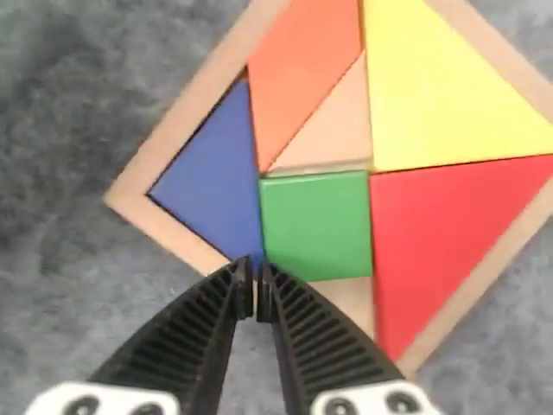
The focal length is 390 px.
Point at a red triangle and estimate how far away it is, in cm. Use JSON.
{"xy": [441, 234], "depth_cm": 12.9}
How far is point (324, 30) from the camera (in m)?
0.122
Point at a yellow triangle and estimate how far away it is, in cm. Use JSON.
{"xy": [441, 86], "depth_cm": 12.4}
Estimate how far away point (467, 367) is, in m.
0.149
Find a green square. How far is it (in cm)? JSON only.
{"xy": [315, 225], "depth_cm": 12.5}
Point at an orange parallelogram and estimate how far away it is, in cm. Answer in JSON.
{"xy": [302, 70], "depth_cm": 12.3}
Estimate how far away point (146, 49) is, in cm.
12.4
